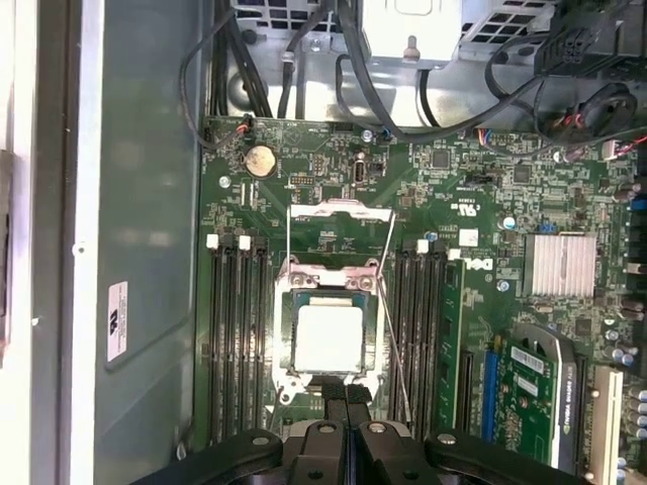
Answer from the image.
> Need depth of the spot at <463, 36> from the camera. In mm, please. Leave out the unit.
273
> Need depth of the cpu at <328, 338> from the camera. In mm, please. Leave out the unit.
269
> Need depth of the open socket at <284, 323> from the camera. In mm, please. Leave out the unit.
274
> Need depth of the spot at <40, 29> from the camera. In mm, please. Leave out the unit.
118
